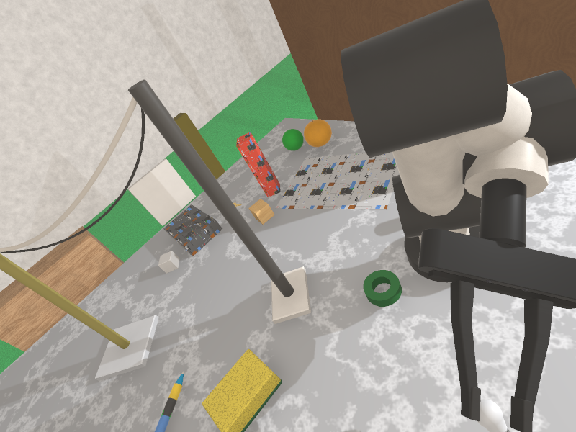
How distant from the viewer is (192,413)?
56.6cm

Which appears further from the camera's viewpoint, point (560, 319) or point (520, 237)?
point (560, 319)

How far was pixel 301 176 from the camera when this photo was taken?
3.086 ft

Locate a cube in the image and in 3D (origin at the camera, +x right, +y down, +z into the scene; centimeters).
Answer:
(261, 211), at (-6.6, -1.2, 84.0)

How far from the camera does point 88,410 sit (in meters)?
0.664

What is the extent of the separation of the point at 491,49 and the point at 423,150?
0.104 metres

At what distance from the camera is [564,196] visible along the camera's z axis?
562mm

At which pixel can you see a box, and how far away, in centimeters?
(193, 229), 90.7 centimeters

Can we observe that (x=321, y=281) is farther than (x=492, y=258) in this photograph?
Yes

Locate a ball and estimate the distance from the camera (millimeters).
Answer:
(292, 140), 1014 millimeters

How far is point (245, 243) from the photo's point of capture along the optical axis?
54.4 centimetres

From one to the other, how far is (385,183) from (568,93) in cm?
45.2

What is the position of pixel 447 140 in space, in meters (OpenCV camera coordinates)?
(0.146, -0.070, 0.309)

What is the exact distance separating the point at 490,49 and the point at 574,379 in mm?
397

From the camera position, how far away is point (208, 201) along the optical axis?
41.81 inches

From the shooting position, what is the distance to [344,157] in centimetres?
91.9

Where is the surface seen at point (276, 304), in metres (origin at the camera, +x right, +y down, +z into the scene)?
(-0.022, 0.168, 0.636)

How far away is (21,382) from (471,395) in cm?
98.8

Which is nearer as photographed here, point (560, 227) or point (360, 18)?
point (560, 227)

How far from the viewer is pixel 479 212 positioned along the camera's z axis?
0.451m
